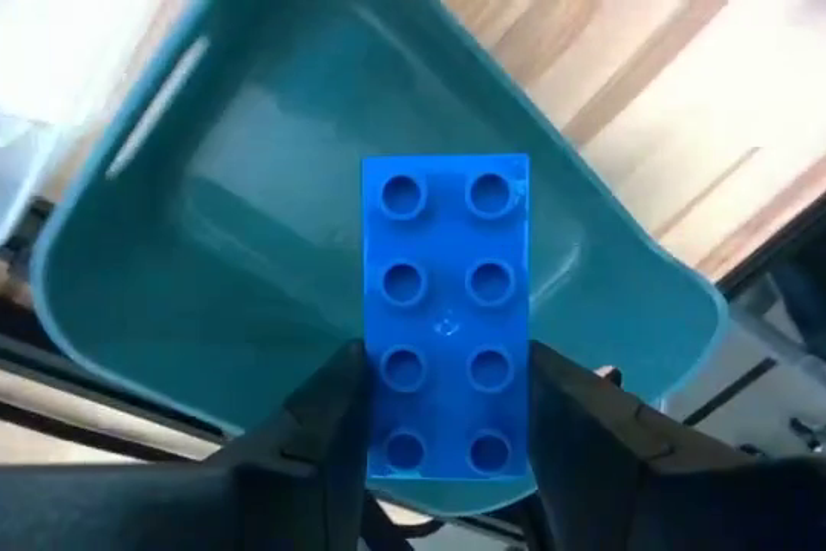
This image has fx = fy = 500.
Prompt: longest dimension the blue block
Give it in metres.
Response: 0.06 m.

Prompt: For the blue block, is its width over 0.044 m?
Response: No.

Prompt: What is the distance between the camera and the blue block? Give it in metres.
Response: 0.09 m.

